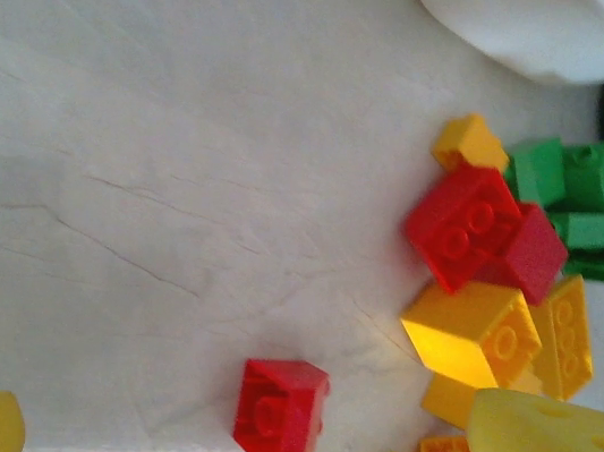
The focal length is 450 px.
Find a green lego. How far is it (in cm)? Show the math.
Position in the image: (580, 230)
Edges: (579, 213), (579, 249)
Size in the image = 249 − 213 = 36 px
Physical size ≈ 1.8 cm
Depth = focal length × physical size ÷ size in the image = 450 × 1.8 ÷ 36 = 22.5 cm
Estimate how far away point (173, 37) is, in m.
0.146
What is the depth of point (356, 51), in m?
0.180
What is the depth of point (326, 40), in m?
0.173
